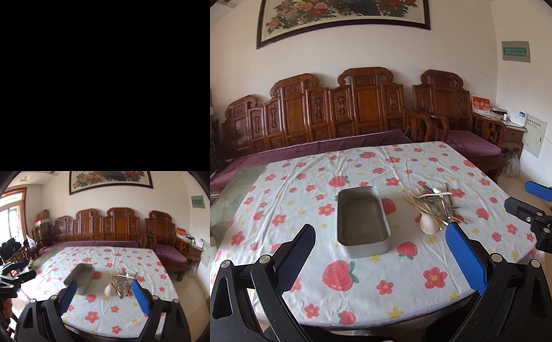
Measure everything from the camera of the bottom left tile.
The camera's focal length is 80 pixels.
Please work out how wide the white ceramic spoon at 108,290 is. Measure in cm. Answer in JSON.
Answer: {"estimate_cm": 5.6}
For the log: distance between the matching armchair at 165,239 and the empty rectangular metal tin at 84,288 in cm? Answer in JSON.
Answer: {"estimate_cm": 158.5}
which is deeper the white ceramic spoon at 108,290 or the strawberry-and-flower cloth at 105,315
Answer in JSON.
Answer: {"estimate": "white ceramic spoon"}
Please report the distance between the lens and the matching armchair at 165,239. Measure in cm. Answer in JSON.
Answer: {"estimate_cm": 118.2}
